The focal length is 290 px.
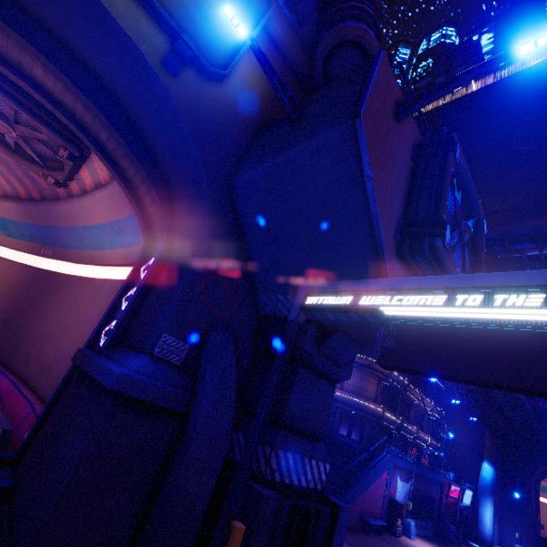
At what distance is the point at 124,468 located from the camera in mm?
6838

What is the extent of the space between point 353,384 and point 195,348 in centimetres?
2846

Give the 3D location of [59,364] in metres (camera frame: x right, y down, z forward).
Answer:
(-10.29, 4.36, 13.74)

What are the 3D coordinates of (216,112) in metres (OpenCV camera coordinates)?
(-1.97, -5.54, 9.94)

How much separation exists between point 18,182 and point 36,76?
523 inches

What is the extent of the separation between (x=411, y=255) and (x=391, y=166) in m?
2.33

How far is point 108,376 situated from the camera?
22.5ft

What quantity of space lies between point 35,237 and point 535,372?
93.6 feet

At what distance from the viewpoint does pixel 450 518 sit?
30.5m

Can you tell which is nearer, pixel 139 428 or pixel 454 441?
pixel 139 428

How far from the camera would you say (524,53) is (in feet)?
20.5

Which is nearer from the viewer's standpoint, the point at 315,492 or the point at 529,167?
the point at 315,492

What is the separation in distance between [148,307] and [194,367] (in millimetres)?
2630

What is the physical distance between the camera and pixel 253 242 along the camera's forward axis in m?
9.98

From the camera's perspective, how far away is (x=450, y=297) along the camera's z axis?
4681 millimetres

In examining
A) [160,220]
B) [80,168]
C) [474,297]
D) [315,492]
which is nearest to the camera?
[474,297]

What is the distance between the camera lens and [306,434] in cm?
895

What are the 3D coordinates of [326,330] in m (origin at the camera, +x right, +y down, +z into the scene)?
(1.68, 1.84, 9.35)

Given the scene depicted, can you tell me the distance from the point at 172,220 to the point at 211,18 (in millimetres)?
6717

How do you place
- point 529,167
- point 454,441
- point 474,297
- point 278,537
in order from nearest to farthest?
1. point 474,297
2. point 278,537
3. point 454,441
4. point 529,167

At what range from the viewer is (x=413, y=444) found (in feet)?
129

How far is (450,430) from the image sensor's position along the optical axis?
43.5 metres

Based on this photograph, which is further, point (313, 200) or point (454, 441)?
point (454, 441)
